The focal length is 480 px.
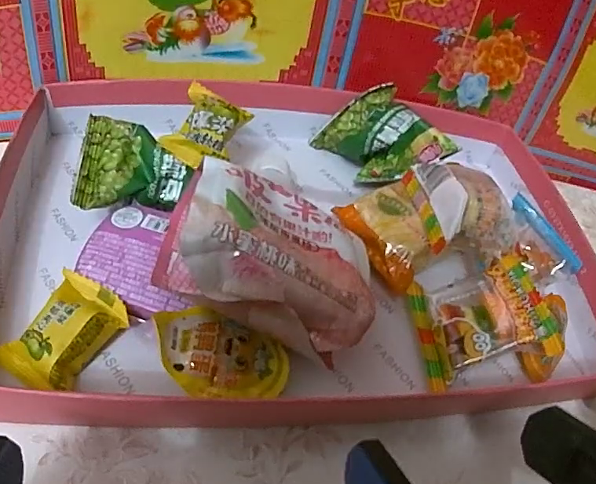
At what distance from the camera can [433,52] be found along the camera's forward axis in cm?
25.3

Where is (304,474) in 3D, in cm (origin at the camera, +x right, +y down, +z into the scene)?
(0.5, 7.7, 14.7)

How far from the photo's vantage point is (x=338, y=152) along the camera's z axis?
25.7 centimetres

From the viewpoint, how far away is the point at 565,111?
0.965 feet

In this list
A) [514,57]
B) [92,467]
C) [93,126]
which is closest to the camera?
[92,467]

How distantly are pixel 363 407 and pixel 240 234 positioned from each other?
66 mm

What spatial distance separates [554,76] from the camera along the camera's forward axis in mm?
271

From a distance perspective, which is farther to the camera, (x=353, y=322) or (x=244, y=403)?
(x=353, y=322)

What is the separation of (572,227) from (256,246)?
0.629ft

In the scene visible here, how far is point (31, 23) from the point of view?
0.190m

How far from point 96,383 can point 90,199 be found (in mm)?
75

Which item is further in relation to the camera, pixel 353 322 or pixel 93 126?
pixel 93 126

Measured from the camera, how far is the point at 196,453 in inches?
5.64

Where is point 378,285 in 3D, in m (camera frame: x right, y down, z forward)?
(0.036, 0.018, 0.210)

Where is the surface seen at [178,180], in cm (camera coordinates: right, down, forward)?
(-4.8, -2.6, 19.1)

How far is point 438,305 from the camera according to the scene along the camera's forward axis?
19.4 centimetres

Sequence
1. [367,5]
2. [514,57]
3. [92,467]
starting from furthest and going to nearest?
[514,57] > [367,5] > [92,467]

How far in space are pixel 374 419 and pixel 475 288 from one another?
70 millimetres

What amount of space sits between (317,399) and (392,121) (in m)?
0.152

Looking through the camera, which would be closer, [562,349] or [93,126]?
[562,349]

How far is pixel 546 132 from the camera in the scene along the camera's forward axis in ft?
1.008

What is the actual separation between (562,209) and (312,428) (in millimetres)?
191

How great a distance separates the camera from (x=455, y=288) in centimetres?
20.3
